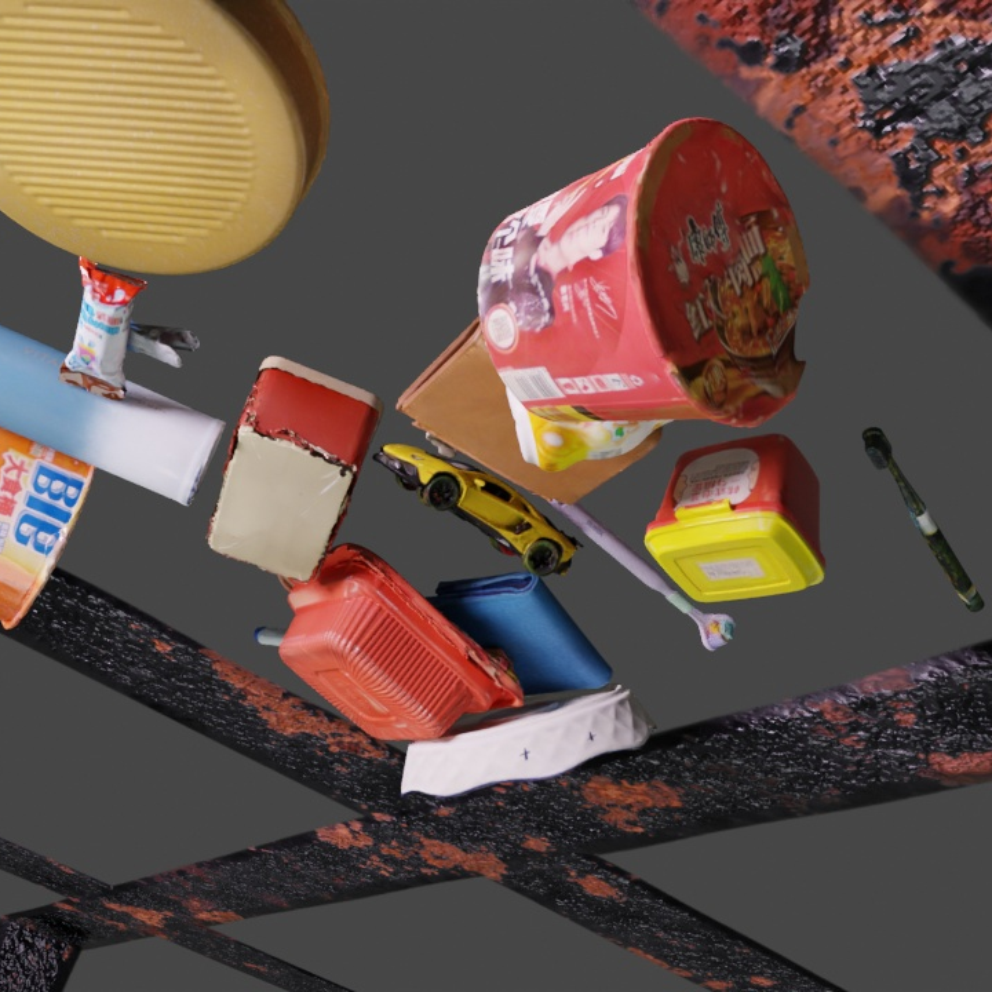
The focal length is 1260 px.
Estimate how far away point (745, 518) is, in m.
0.706
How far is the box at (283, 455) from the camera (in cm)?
85.0
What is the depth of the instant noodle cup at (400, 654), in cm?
96.8
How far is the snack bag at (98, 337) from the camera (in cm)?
78.7
